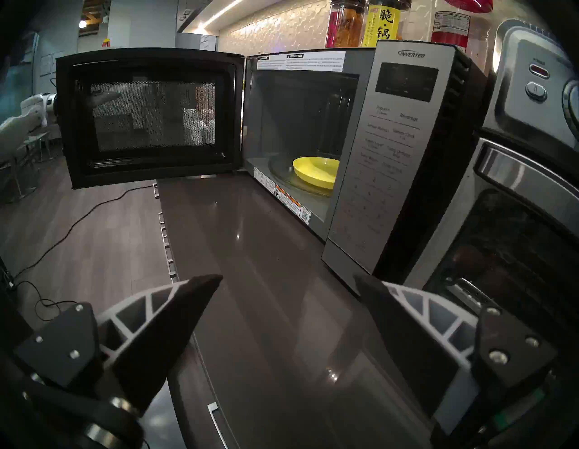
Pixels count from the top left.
nearer the camera, the microwave at (391, 150) or the plate at (316, 170): The microwave.
greater camera distance (pixel (139, 188), pixel (252, 35)): Pixel (139, 188).
more distant: pixel (414, 45) or pixel (223, 63): Pixel (223, 63).
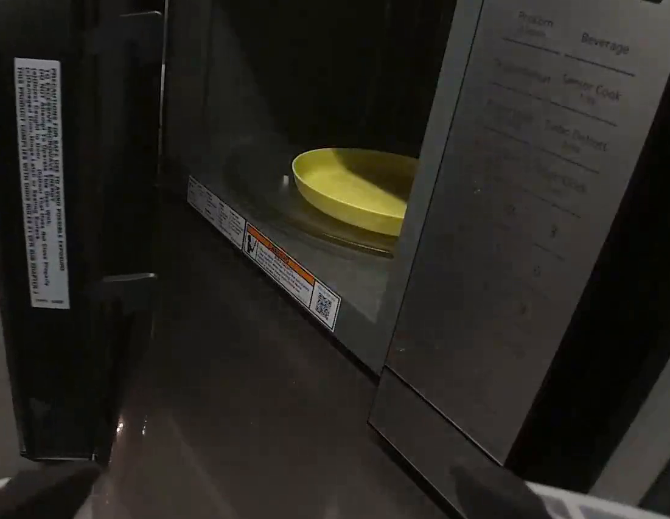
nearer the camera, the yellow plate at (352, 191) or pixel (395, 474): Pixel (395, 474).
greater camera distance (pixel (380, 105), pixel (227, 476)): Pixel (380, 105).
more distant: pixel (404, 111) or pixel (450, 422): Pixel (404, 111).
